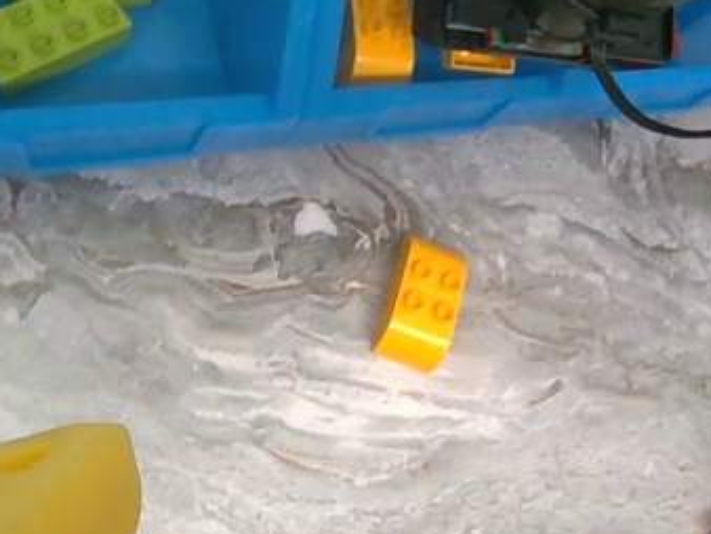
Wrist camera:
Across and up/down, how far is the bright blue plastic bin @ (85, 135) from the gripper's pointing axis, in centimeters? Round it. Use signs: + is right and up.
-14, -6
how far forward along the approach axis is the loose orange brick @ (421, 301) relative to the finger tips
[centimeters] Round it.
25
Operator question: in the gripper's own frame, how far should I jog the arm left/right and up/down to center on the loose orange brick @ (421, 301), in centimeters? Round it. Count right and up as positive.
-1, -16
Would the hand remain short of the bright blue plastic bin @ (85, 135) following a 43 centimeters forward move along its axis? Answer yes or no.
No.
